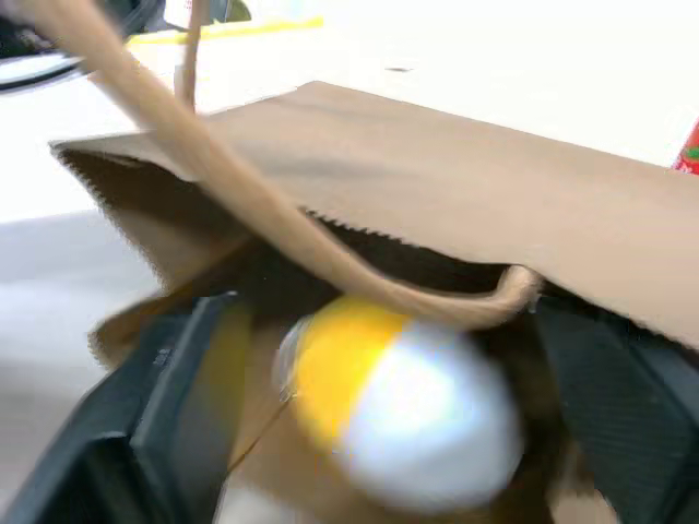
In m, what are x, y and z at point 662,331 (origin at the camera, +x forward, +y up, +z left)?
(0.067, -0.011, -0.050)

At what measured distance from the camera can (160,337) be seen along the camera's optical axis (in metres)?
0.066

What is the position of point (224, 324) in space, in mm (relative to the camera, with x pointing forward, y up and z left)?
(75, -11, 21)

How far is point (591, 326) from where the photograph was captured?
0.230 feet

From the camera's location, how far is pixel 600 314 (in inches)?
2.78

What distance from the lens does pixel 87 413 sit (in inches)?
2.25

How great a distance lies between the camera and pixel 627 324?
6.8cm

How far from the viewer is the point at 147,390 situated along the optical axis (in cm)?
5.8

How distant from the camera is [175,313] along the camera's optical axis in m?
0.072

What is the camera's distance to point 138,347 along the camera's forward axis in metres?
0.065

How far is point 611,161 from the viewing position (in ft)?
0.588
